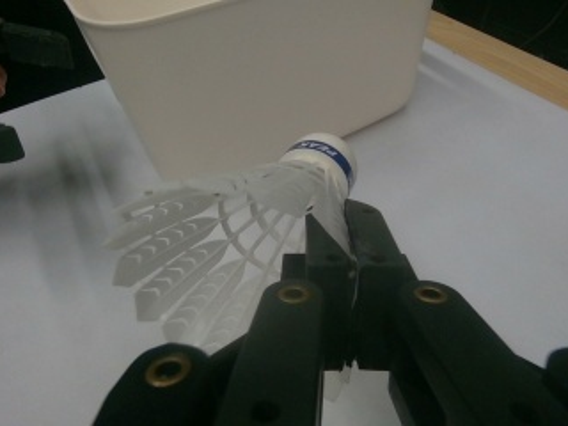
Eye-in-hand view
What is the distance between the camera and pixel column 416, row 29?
29.1 centimeters
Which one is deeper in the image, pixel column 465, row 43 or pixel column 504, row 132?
pixel column 465, row 43
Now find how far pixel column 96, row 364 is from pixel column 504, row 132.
36.3 centimeters
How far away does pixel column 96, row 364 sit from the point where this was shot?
23.7 centimeters
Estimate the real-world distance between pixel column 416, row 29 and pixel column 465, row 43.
23.5 centimeters
